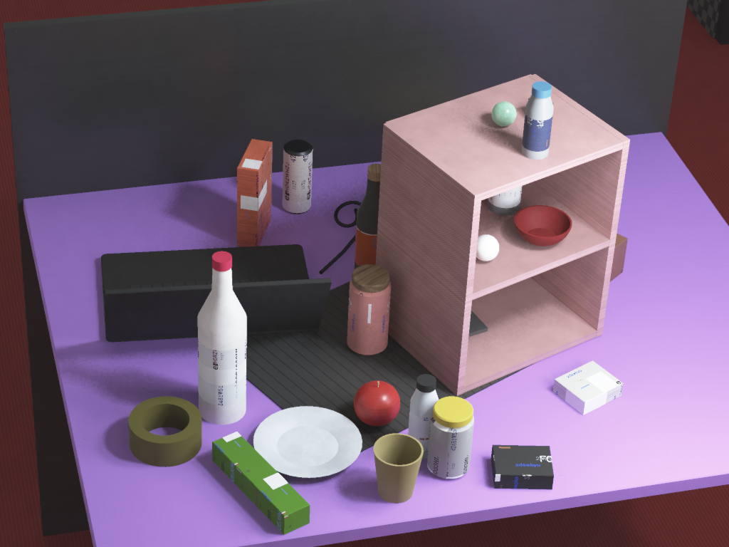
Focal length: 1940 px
Work out how far point 421,77 is from the camera's viewpoint.
12.0ft
What's the depth to the laptop located at 187,302?
10.2ft
Checking: how far is the ball located at 487,248 from my camera right now?
10.2ft
